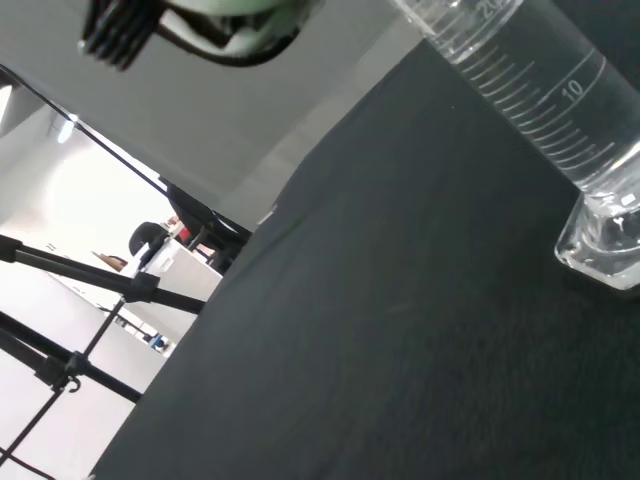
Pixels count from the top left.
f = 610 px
**Question:** Looking at this photo, would you say the cylinder located at 540,99 is nearer to the camera than point 348,50?
**Answer:** yes

**Question:** Can you tell how far point 439,424 is from the camera, in centimeters? Tell me briefly.
**Answer:** Along the camera's viewing axis, point 439,424 is 18.5 centimeters out.

**Question:** I need to know: is point 493,179 over 20 centimeters from the camera?
**Answer:** yes

**Question:** Please tell me the depth of point 21,108 as seen from the camera. Answer in centimeters. Tell me briefly.
**Answer:** Point 21,108 appears at a camera distance of 737.6 centimeters.

